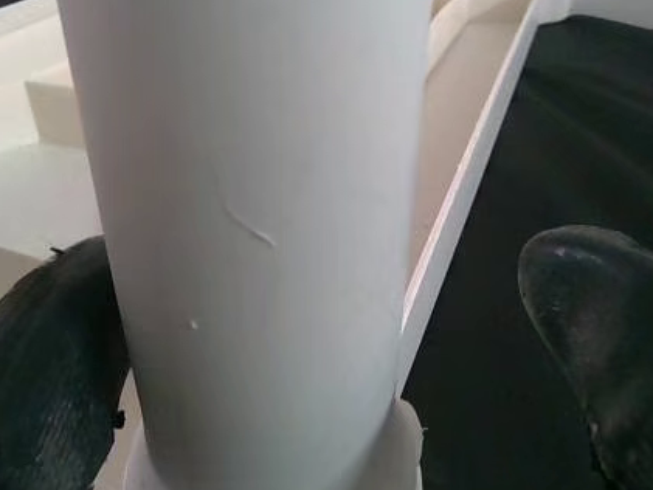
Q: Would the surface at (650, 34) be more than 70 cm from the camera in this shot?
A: No.
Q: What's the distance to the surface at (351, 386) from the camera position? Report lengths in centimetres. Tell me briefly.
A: That's 7 cm.
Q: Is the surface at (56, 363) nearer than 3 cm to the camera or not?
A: No.
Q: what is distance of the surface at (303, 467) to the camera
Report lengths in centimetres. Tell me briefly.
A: Around 7 cm.
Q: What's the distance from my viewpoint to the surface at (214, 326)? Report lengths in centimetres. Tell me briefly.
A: About 6 cm.
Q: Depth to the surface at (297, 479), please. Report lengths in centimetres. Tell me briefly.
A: About 7 cm.
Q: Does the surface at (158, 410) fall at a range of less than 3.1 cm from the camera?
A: No.
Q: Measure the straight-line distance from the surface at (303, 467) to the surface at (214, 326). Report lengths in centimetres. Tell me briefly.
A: About 2 cm, straight-line.
